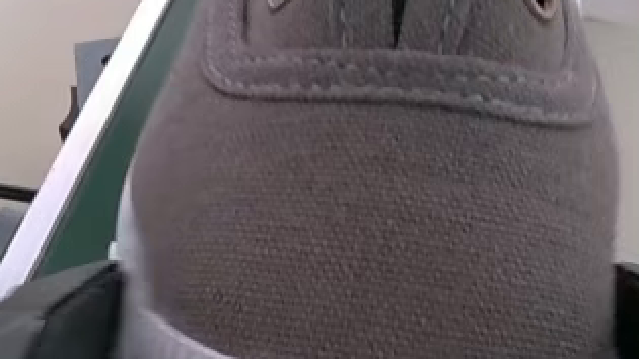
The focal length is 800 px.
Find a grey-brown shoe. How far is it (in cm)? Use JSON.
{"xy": [378, 199], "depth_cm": 8.2}
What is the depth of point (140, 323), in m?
0.091
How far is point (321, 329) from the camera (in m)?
0.080
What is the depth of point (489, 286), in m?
0.081
